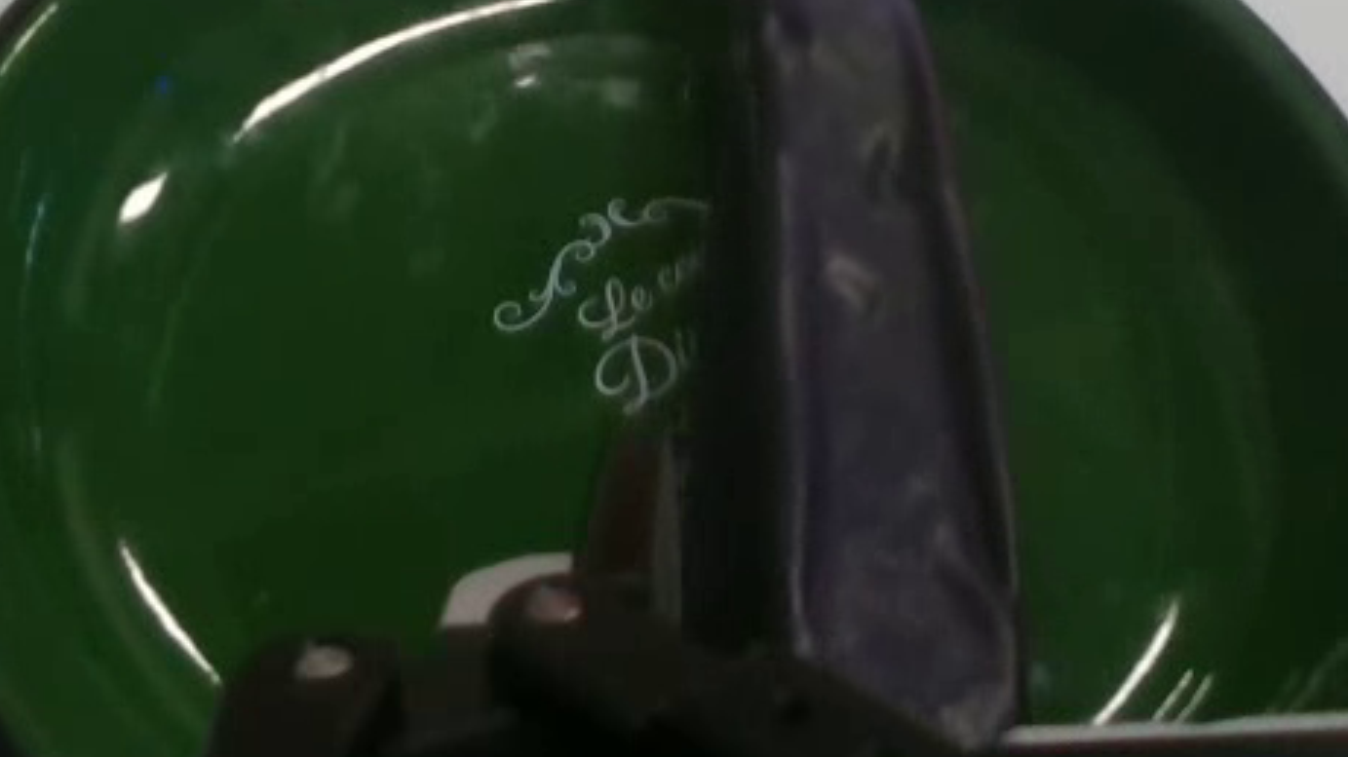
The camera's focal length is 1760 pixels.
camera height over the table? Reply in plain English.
It's 23.3 centimetres up.
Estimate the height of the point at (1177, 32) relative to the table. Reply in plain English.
Its height is 2.8 centimetres.
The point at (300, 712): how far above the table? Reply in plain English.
Its height is 11.9 centimetres.
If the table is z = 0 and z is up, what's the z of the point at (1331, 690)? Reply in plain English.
It's 2.7 centimetres up.
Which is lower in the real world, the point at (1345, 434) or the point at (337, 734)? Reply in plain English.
It's the point at (1345, 434).
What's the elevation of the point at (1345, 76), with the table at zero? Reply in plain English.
Its height is 0.0 centimetres.
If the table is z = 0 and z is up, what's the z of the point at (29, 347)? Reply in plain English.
It's 1.7 centimetres up.
